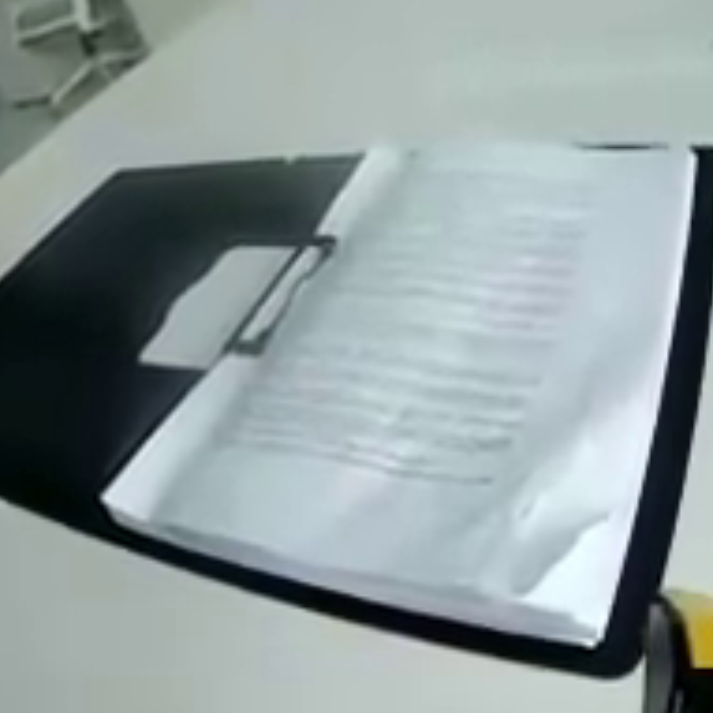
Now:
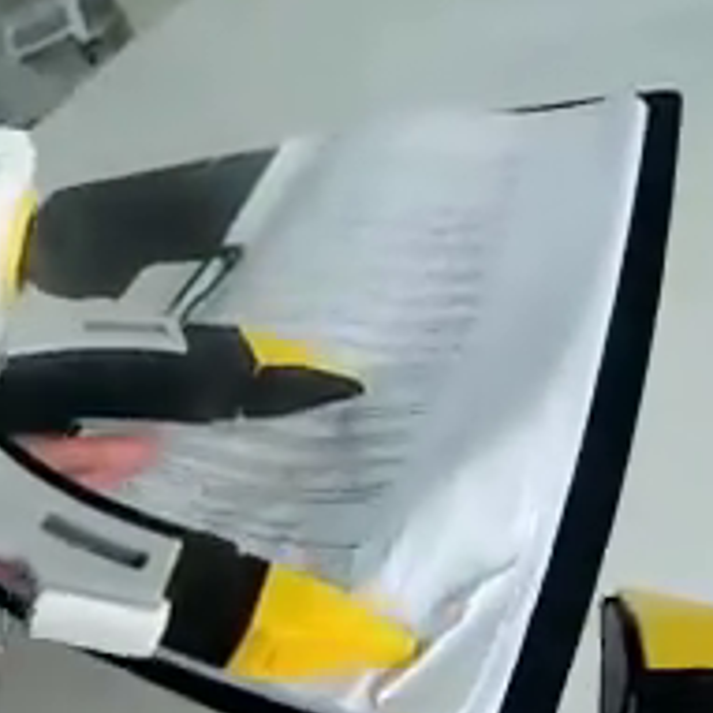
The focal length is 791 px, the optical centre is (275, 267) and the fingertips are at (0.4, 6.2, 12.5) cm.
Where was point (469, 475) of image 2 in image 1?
[574, 438]
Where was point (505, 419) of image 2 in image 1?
[599, 396]
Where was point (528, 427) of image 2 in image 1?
[618, 404]
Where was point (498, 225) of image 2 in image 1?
[579, 241]
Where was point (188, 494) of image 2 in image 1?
[317, 438]
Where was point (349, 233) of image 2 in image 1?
[442, 235]
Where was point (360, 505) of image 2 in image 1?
[484, 452]
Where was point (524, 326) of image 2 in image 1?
[608, 325]
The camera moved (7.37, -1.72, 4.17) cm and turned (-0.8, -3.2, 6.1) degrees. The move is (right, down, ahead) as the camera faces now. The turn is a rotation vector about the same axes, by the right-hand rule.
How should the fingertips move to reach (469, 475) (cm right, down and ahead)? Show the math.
Match in image 1: (574, 438)
Lens distortion: too large to triangulate
Depth by eye ≈ 22.4 cm
Right of the camera ≈ 5.7 cm
Down from the camera ≈ 6.2 cm
Offset = (right, down, depth) − fingertips = (5.7, 6.2, 22.4) − (0.4, 6.2, 12.5) = (5.3, 0.0, 9.9) cm
Between the fingers? no
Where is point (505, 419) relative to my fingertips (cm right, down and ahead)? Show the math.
Match in image 1: (599, 396)
Lens distortion: too large to triangulate
Depth by eye ≈ 23.6 cm
Right of the camera ≈ 7.2 cm
Down from the camera ≈ 4.8 cm
Offset = (right, down, depth) − fingertips = (7.2, 4.8, 23.6) − (0.4, 6.2, 12.5) = (6.8, -1.4, 11.1) cm
Between the fingers? no
